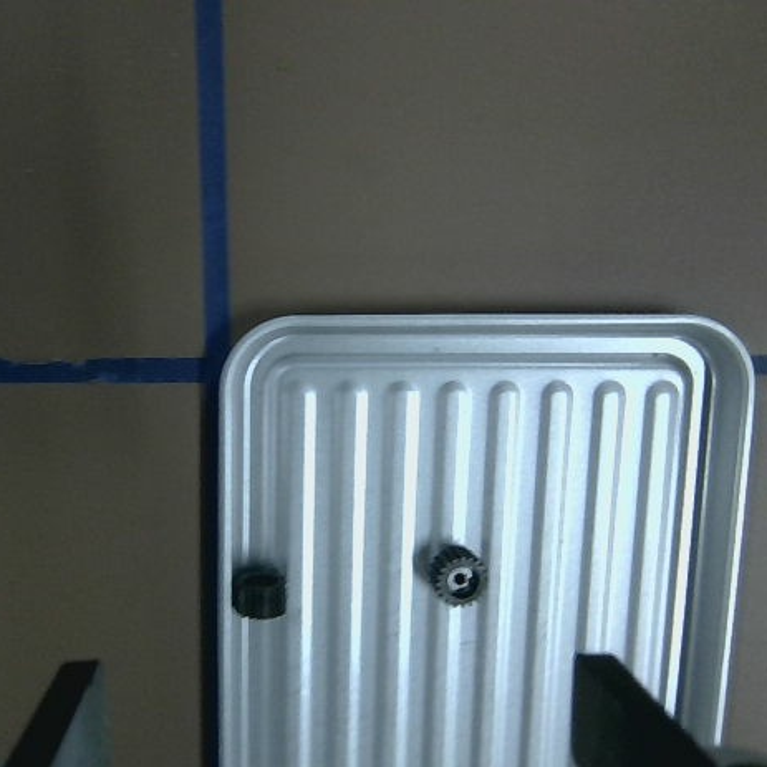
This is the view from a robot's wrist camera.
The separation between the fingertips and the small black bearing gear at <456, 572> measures 0.150 m.
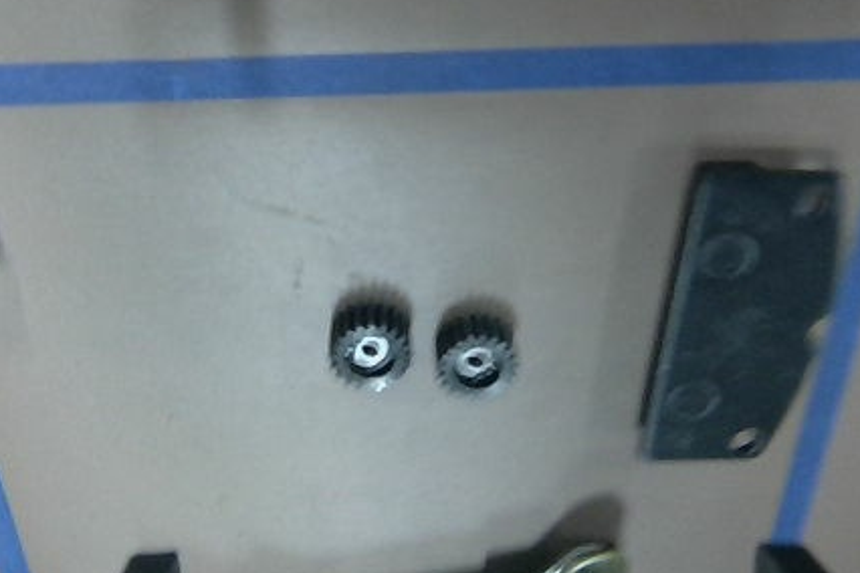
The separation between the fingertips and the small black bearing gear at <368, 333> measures 0.088 m.
